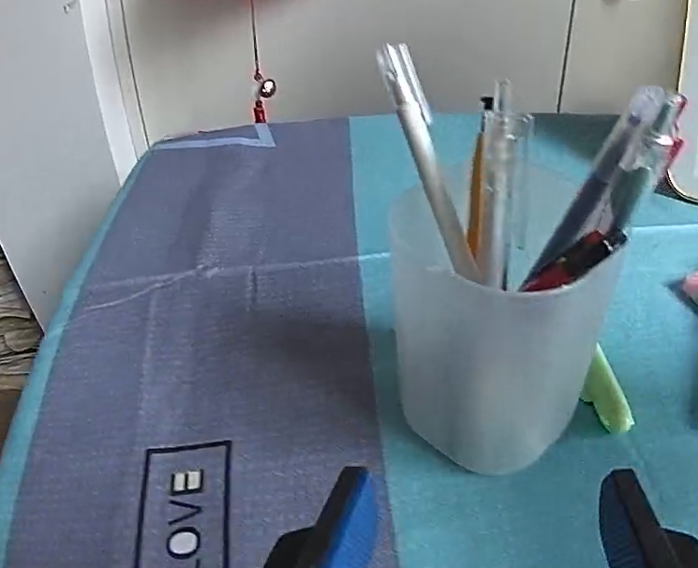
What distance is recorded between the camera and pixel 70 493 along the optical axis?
0.214 metres

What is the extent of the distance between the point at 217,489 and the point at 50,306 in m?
0.716

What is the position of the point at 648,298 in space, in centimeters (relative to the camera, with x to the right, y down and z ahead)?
(15.5, 0.6, 27.1)

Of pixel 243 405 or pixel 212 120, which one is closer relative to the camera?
pixel 243 405

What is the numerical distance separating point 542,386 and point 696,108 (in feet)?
0.885

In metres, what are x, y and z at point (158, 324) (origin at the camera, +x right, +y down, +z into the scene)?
(-0.100, 0.019, 0.287)

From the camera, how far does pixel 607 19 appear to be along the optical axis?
0.575 m

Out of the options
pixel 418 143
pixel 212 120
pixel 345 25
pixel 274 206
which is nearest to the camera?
pixel 418 143

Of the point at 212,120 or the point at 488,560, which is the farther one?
the point at 212,120

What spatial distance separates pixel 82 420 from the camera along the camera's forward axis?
0.797 ft

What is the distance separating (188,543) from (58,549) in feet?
0.196

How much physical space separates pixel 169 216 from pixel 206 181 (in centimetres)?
4.6

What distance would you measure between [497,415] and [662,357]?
114 millimetres

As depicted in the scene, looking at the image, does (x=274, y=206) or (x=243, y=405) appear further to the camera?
(x=274, y=206)

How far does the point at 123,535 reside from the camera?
0.650 feet

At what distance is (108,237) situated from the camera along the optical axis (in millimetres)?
356

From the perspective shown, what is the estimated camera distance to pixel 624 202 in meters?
0.141

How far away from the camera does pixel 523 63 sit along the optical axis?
2.040 feet

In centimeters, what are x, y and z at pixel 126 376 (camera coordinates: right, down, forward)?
(-11.0, 4.1, 26.2)

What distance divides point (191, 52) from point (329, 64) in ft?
0.543

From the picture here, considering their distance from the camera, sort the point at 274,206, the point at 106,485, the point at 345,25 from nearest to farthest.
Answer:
the point at 106,485
the point at 274,206
the point at 345,25

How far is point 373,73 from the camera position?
63.9cm

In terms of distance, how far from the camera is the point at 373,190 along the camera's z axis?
1.207 feet
